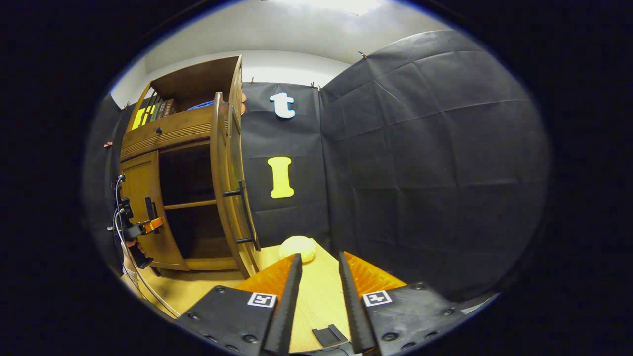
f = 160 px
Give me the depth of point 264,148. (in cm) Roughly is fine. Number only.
108

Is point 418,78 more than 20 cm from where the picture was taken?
yes

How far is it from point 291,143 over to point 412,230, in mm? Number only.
1043

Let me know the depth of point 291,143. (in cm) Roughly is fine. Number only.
117

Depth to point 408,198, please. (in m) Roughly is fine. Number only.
0.68

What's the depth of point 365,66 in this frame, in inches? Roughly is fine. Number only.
30

